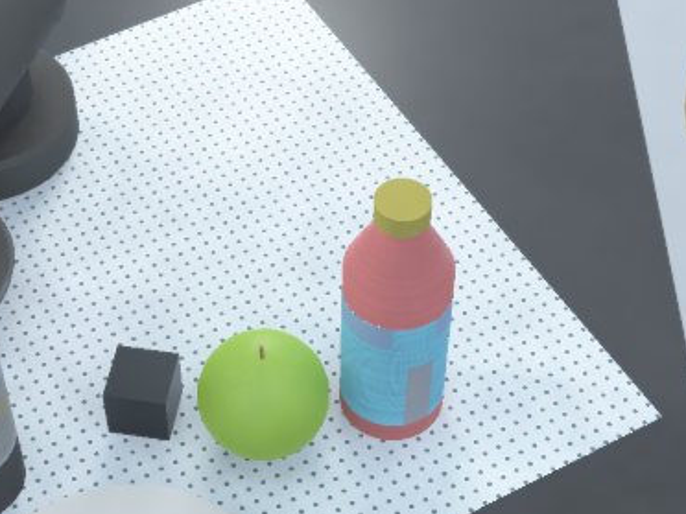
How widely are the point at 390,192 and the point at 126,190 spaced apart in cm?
28.5

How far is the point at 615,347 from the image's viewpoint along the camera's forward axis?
102.9 cm

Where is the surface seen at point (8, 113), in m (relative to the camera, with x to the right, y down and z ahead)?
(-0.212, -0.091, 1.081)

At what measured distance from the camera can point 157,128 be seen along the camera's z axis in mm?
1143

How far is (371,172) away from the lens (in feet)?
3.671

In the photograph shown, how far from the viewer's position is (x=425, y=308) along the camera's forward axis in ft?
2.934

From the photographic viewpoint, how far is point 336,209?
3.601 ft

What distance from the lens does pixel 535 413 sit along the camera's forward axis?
0.996 meters

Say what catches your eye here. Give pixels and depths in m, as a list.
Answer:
- block [142, 393]: 0.957 m

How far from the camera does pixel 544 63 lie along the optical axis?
1188 mm

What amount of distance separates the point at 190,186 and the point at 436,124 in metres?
0.172

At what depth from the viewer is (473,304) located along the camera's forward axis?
1048mm

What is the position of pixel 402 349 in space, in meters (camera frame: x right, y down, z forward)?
(0.032, 0.049, 0.916)
